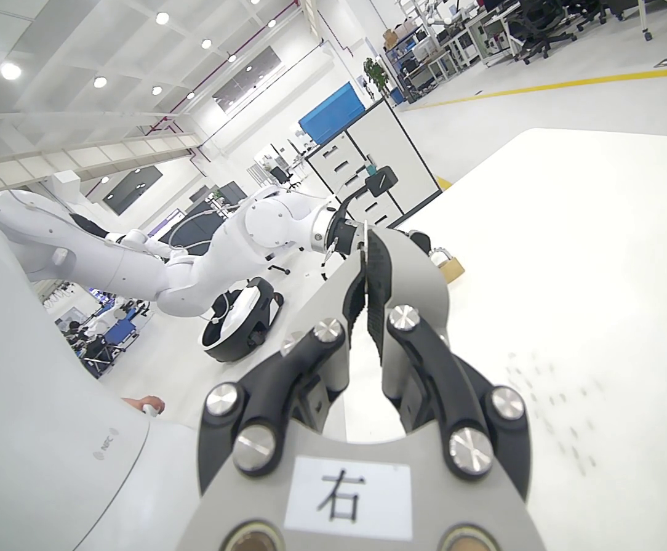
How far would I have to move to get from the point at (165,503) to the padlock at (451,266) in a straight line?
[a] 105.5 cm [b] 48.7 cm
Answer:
b
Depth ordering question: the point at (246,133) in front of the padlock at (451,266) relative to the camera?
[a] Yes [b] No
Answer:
b
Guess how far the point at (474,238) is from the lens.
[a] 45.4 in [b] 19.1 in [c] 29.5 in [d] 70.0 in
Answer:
b
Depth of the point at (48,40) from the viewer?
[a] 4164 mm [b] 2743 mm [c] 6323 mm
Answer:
b
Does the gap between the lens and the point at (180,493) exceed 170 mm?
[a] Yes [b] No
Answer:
a
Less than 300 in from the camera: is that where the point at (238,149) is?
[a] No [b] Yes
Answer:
b
